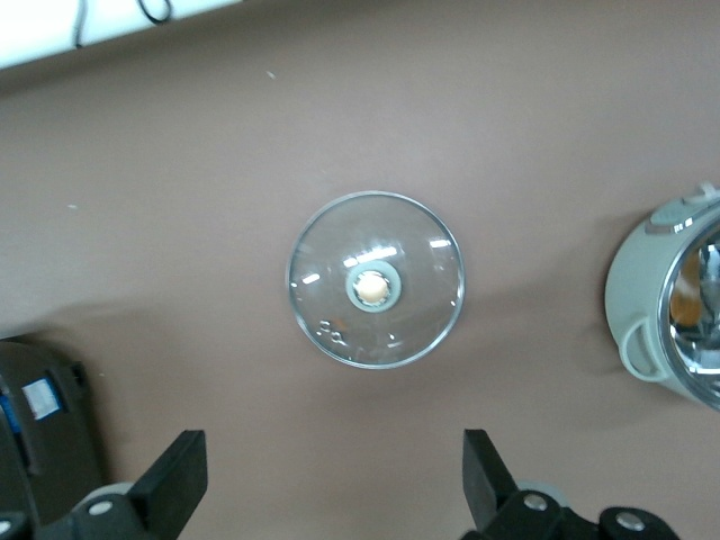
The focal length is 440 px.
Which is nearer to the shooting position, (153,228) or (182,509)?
(182,509)

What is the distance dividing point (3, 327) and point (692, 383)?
0.88 metres

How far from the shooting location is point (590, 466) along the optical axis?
1.936 feet

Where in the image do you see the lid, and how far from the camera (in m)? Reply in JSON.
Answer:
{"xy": [376, 279], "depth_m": 0.566}

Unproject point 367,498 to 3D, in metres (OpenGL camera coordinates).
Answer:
(0.005, -0.318, -0.616)

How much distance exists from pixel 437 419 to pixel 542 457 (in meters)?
0.15

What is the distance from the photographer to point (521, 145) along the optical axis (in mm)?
556

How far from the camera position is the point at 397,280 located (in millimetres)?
571

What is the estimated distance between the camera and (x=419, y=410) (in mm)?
599

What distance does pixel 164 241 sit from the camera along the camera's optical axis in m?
0.60

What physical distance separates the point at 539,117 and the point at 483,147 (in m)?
0.08

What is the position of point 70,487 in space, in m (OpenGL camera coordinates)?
(-0.374, -0.272, -0.552)

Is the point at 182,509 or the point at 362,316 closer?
the point at 182,509

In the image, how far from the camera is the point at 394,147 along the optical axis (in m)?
0.57

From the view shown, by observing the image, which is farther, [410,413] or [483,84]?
[410,413]

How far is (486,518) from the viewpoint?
4.77 inches

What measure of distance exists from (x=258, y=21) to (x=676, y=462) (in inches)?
31.78

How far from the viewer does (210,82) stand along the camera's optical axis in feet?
1.88
